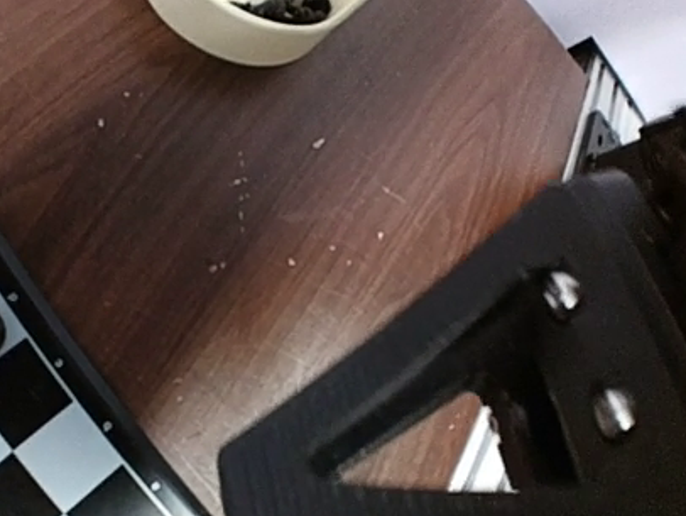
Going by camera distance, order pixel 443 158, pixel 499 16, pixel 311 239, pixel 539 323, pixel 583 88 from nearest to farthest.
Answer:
pixel 539 323 < pixel 311 239 < pixel 443 158 < pixel 499 16 < pixel 583 88

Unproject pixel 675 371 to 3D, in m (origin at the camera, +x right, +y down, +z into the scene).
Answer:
(0.049, 0.015, 0.072)

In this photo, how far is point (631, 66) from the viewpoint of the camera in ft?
2.008

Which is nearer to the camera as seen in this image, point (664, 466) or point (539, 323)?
point (664, 466)

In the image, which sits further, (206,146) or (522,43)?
(522,43)

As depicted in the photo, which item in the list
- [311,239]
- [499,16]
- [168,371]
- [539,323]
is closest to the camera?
[539,323]

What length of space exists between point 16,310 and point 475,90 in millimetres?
367

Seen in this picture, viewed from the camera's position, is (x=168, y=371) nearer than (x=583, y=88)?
Yes

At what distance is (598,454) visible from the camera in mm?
76

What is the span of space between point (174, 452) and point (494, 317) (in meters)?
0.186

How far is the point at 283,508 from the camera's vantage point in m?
0.081

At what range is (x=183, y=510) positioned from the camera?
0.690ft

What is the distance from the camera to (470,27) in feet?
1.512

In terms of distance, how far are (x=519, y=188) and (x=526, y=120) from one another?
0.075 meters

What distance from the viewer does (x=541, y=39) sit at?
0.538 meters

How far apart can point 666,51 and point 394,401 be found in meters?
0.670

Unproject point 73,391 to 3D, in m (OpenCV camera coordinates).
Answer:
(-0.104, 0.050, 0.199)

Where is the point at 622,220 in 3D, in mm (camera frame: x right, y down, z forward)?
(46, -7, 87)

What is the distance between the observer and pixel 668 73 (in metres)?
0.594

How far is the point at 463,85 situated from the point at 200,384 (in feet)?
1.013

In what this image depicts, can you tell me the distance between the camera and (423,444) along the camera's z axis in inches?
12.24

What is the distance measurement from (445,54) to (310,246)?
0.220 m

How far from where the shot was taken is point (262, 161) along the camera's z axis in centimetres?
29.9
